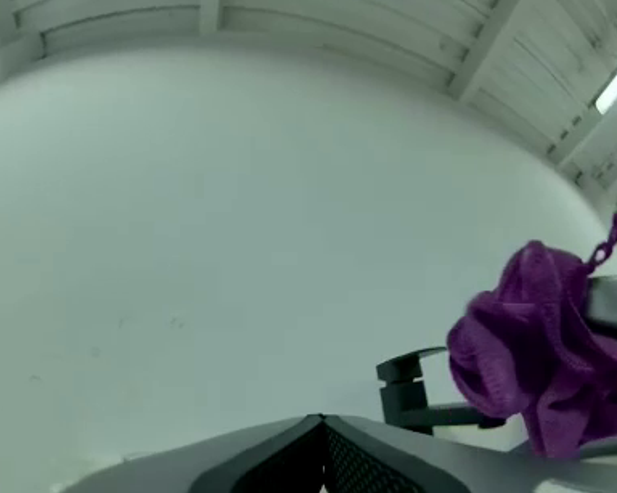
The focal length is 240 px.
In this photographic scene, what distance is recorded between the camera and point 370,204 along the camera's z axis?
50.2cm

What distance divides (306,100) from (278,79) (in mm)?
210

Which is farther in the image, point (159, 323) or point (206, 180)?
point (206, 180)

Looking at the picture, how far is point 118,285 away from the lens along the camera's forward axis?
0.29 metres

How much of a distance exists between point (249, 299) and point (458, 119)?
145.4 cm

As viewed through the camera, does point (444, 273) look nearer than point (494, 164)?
Yes

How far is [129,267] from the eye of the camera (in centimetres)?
31.4

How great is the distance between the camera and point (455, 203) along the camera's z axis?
596mm

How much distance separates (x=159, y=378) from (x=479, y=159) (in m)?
1.21

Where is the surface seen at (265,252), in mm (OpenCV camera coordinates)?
(-66, 9, 378)

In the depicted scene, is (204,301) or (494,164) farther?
(494,164)

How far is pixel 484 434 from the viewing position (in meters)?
0.26

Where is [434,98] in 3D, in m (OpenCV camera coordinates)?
(0.724, -0.918, 1.296)

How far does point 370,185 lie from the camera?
1.782 feet

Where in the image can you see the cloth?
[566,358]

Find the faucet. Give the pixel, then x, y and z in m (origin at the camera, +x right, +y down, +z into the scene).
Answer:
(421, 389), at (0.126, 0.155, 0.220)

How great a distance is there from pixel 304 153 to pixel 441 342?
491 mm

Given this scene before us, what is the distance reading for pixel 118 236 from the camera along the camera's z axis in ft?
1.12

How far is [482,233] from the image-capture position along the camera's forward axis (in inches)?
21.70
